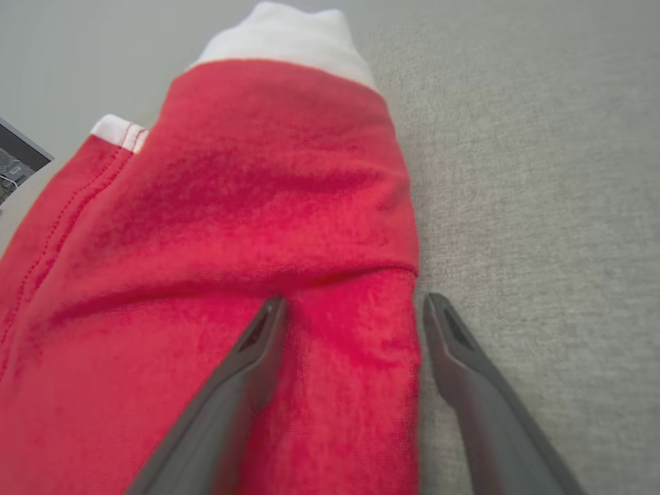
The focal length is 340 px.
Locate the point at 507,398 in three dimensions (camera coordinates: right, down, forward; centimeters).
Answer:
(3.4, 2.9, 6.3)

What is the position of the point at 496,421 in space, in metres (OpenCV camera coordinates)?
(0.030, 0.032, 0.059)

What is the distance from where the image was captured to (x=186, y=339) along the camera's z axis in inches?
3.73

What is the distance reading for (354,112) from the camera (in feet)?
0.306

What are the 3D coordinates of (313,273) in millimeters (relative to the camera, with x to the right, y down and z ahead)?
(-4, 7, 91)

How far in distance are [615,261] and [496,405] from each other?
48 mm

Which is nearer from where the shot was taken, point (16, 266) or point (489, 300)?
point (489, 300)

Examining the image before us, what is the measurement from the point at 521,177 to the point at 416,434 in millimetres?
79

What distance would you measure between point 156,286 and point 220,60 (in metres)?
0.062

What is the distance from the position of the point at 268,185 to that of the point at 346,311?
1.55 inches

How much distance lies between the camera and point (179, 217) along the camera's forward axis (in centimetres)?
9.4

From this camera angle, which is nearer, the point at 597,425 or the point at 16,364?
the point at 597,425

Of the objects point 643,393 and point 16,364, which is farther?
point 16,364

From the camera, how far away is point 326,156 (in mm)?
92

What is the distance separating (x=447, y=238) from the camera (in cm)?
10.1

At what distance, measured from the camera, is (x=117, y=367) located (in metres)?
0.096

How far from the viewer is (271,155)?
0.293 feet

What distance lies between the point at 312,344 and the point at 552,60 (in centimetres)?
14.1

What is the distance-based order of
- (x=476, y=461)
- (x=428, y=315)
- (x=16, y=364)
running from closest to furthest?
(x=476, y=461) → (x=428, y=315) → (x=16, y=364)

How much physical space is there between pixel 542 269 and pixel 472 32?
0.141 m

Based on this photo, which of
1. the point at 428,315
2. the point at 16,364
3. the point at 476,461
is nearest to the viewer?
the point at 476,461

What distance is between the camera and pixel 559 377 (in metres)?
0.070

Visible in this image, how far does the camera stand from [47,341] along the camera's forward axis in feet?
0.341
